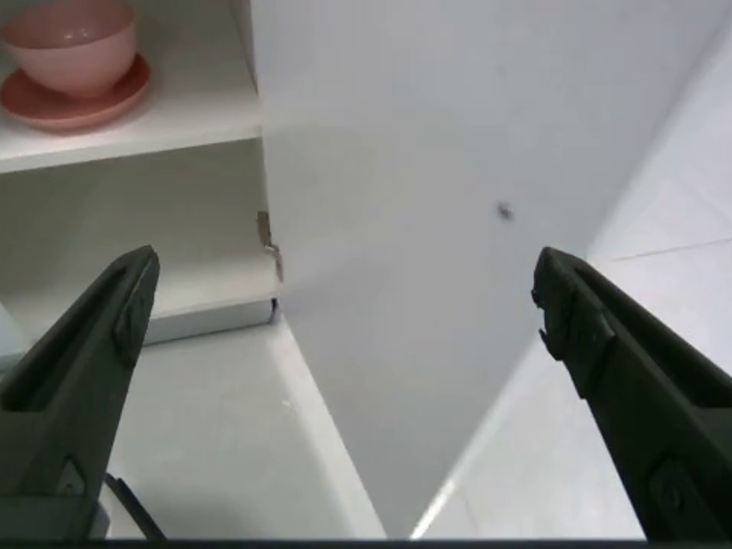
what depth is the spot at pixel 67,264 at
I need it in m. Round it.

0.64 metres.

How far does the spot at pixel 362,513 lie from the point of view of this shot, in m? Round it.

0.61 metres.

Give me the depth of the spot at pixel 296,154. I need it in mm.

497 millimetres.

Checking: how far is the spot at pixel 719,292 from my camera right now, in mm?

898 millimetres.

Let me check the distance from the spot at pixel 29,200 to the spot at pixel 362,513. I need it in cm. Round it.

65 centimetres.

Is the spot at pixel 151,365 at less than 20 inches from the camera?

No.

